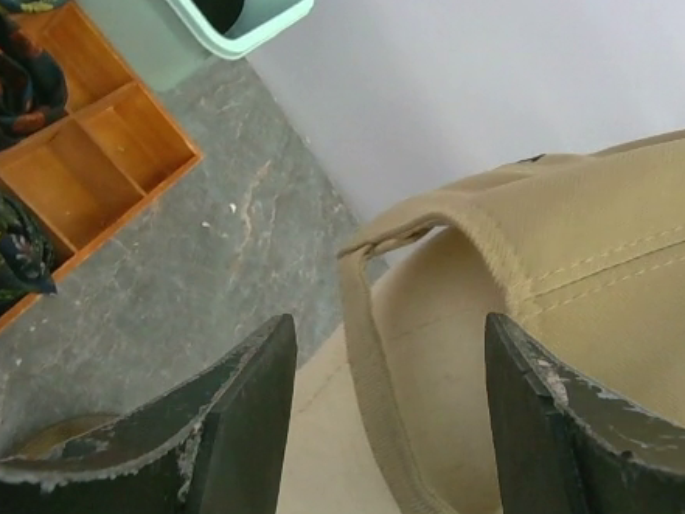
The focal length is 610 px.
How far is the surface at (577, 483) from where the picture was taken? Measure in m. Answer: roughly 0.070 meters
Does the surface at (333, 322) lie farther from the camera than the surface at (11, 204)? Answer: yes
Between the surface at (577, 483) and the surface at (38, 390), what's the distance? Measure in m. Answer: roughly 0.454 meters
